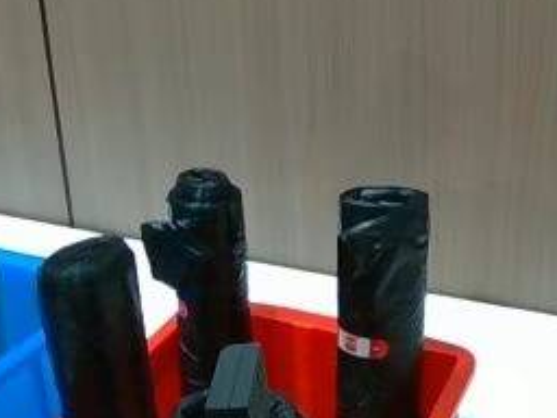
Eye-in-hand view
Question: If I'm looking through this camera, how far away is the spot at pixel x=331, y=109? A rough figure will do.
Answer: 641 mm

Question: Length of the straight line joining the spot at pixel x=545, y=227 and the spot at pixel x=331, y=109? A rough figure will do.
Answer: 179 mm

Question: Report the depth value at the spot at pixel x=257, y=16. A rough figure will do.
Answer: 637 mm

Question: The spot at pixel x=166, y=53 from the spot at pixel x=118, y=369, distance? A rough figure will do.
Answer: 343 mm

